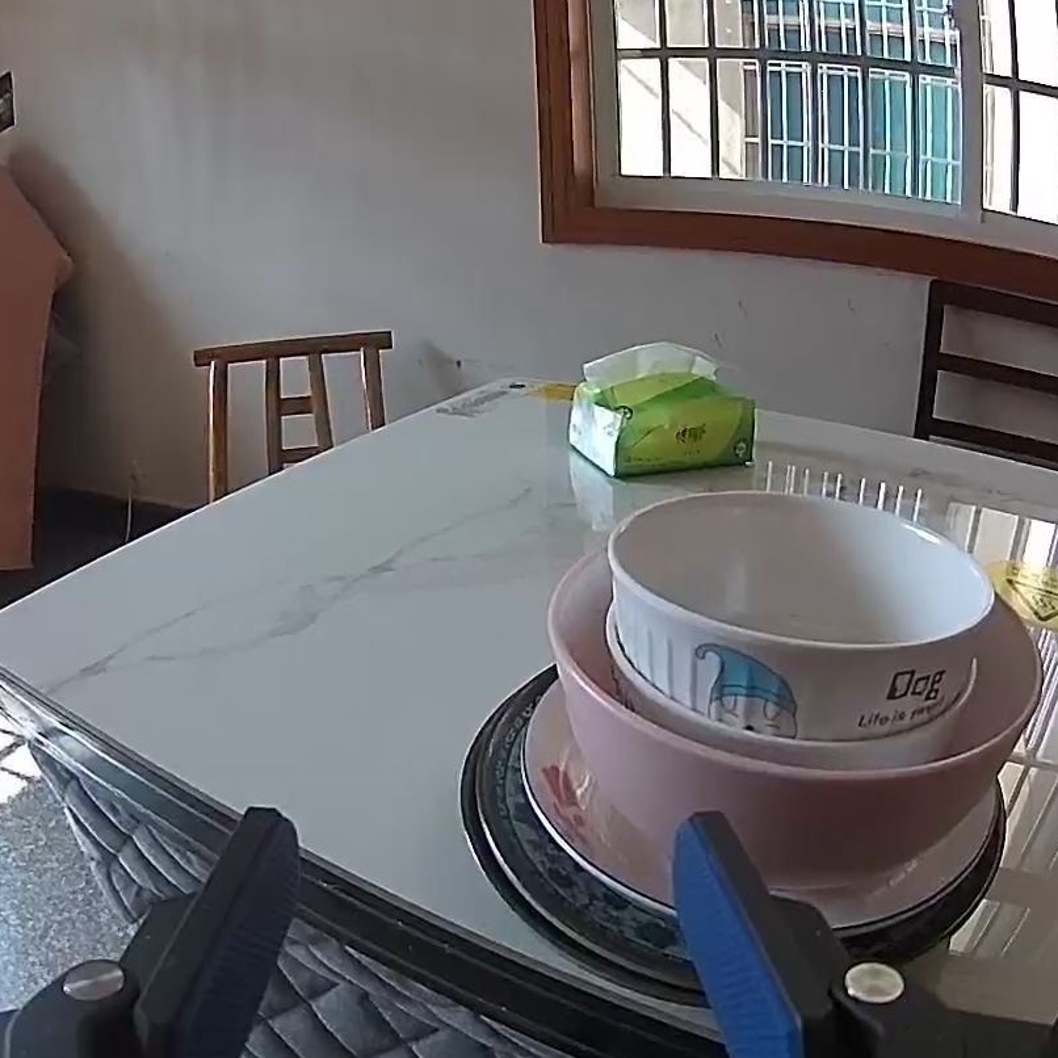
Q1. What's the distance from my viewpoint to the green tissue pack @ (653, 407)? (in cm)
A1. Close to 60.9 cm.

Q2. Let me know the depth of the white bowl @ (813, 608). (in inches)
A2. 9.2 in, roughly.

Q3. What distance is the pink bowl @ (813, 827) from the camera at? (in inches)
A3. Somewhere near 6.6 in.

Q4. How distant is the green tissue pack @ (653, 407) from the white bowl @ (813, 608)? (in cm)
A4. About 40.9 cm, straight-line.

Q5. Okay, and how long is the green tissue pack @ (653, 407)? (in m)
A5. I'd say 0.149 m.

